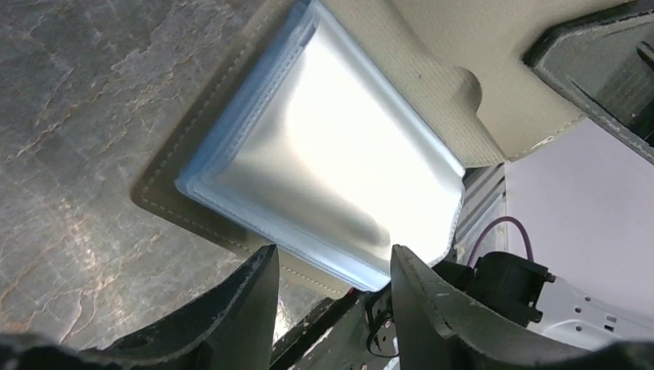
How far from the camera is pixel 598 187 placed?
0.652m

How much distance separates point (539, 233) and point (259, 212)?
741mm

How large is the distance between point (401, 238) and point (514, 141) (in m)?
0.054

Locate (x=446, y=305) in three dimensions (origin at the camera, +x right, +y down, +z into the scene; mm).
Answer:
(25, 25, 91)

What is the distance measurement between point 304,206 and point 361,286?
4.4cm

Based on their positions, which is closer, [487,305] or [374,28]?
[374,28]

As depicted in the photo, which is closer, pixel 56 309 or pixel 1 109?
pixel 1 109

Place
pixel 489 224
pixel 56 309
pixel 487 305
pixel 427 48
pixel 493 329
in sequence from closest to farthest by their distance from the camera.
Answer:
pixel 493 329 < pixel 427 48 < pixel 56 309 < pixel 487 305 < pixel 489 224

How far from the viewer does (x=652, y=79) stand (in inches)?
5.77

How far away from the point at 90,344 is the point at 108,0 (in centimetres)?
20.0

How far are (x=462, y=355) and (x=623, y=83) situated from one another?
0.412ft

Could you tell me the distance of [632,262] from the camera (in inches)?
25.84

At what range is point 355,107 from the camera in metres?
0.135

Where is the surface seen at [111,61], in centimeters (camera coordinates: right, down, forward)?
(-12.2, -7.0, 25.8)

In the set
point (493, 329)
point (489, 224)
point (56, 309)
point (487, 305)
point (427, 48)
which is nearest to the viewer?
point (493, 329)

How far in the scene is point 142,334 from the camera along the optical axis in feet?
0.256

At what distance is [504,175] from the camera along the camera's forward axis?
0.757 m

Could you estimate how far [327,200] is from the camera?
135mm

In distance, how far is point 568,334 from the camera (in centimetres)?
41.3

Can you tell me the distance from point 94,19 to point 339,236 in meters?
0.201

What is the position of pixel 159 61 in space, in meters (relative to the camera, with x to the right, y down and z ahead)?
(-0.103, -0.076, 0.279)

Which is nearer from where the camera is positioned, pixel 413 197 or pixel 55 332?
pixel 413 197

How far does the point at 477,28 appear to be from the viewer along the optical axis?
0.123 metres
